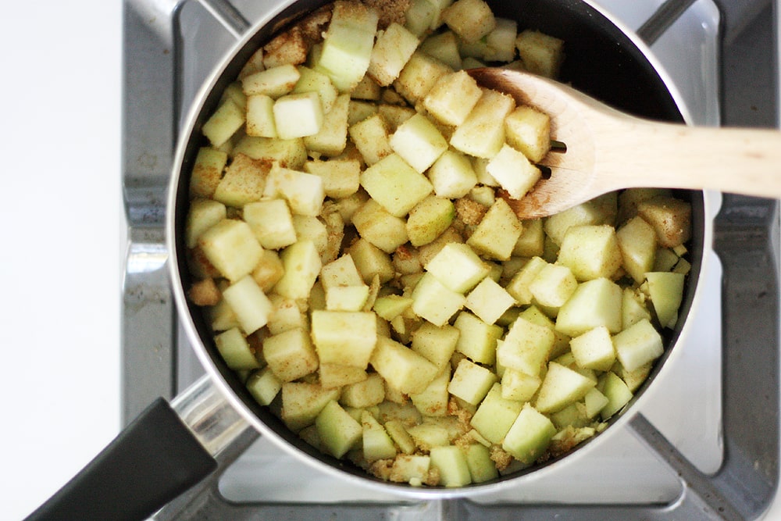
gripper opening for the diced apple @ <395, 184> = 17 millimetres.
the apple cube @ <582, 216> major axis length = 27 millimetres.
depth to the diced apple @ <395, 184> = 365 millimetres.
